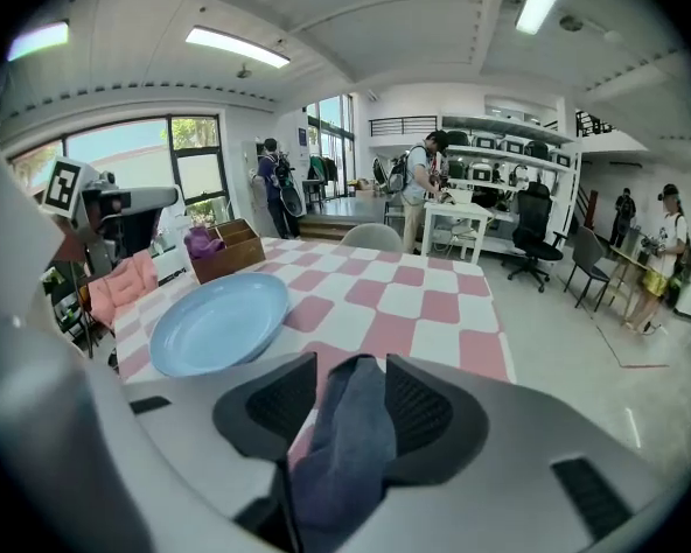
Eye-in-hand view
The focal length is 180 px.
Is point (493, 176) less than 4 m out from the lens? yes
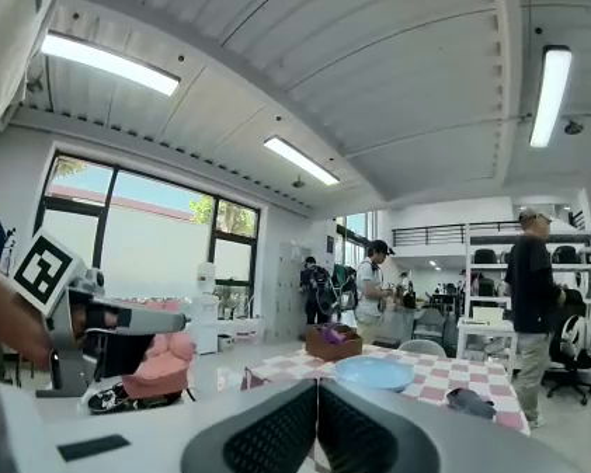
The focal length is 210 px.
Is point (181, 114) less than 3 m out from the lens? yes
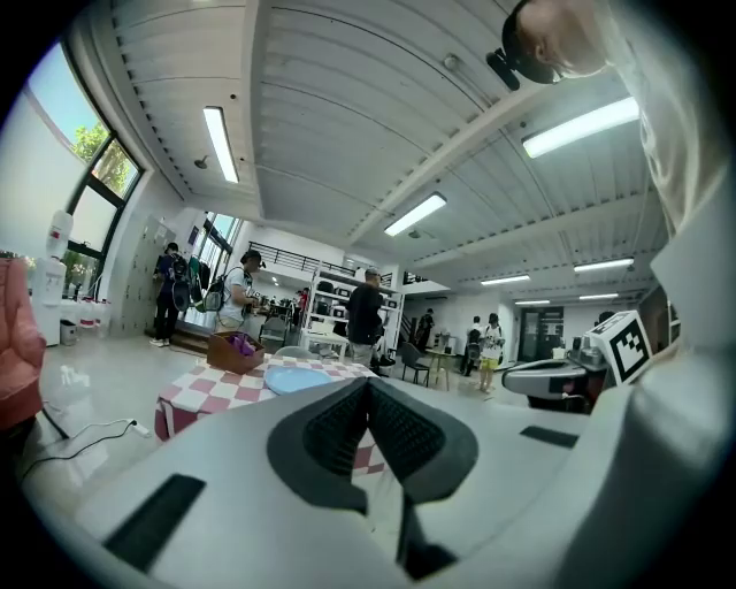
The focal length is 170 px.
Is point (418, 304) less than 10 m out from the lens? yes
